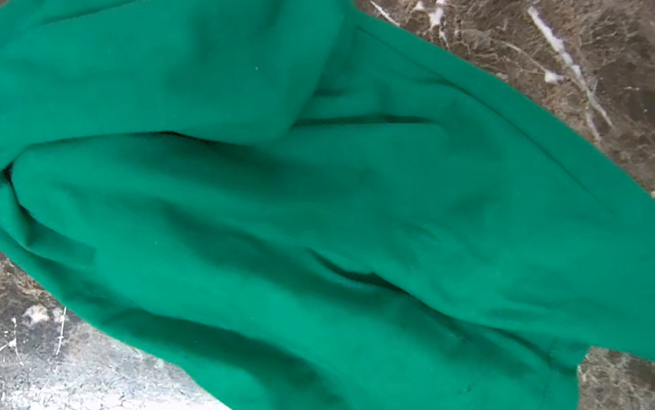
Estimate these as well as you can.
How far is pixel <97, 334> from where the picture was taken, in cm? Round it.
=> 23 cm
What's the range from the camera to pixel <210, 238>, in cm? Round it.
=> 22 cm
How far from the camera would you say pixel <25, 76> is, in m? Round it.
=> 0.19 m
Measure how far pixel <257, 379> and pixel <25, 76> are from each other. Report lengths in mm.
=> 201 mm
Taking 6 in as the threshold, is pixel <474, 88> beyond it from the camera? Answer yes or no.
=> Yes
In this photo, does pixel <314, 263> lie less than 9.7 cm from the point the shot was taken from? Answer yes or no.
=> No
